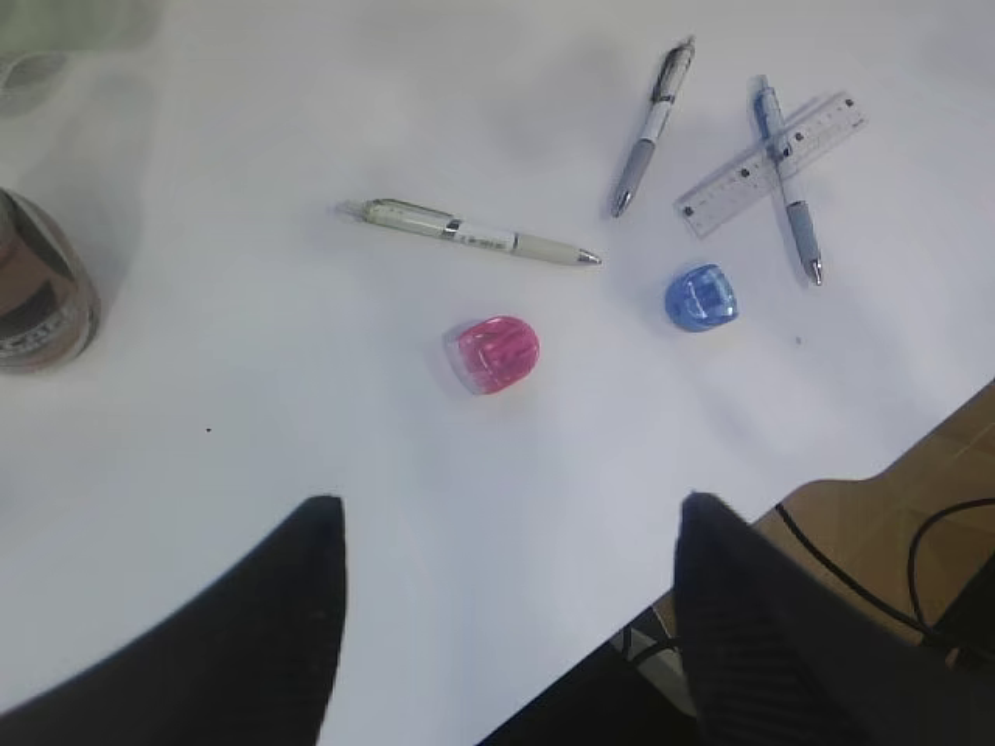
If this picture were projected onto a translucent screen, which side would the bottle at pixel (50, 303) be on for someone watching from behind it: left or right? right
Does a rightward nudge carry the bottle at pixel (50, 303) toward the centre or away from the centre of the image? toward the centre
